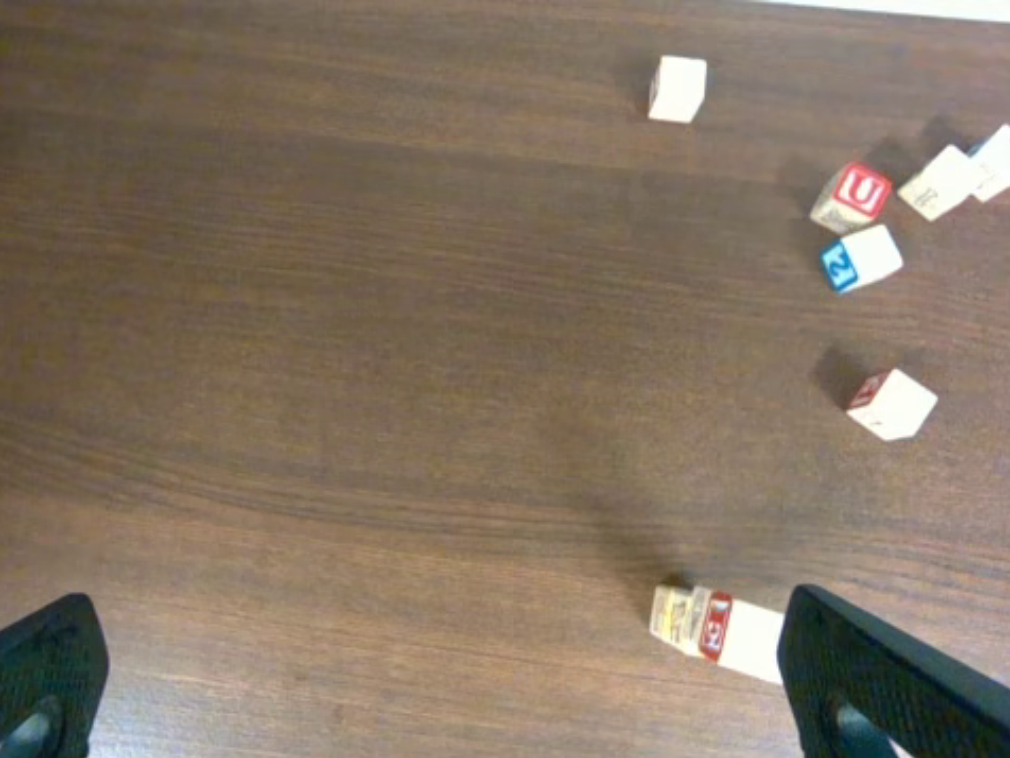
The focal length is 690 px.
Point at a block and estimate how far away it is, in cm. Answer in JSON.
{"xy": [892, 406], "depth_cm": 41.7}
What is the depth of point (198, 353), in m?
0.468
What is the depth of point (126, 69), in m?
0.515
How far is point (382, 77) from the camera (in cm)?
50.7
